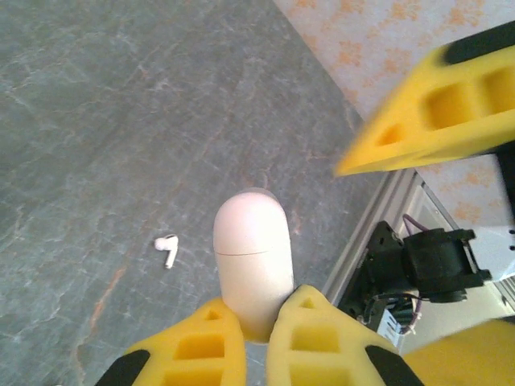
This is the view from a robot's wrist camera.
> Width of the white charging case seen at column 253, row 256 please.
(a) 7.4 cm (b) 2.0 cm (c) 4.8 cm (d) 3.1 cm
(b)
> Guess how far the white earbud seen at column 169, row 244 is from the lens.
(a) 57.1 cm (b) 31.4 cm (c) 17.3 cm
(b)
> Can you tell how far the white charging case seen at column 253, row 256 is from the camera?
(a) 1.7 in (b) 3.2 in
(b)
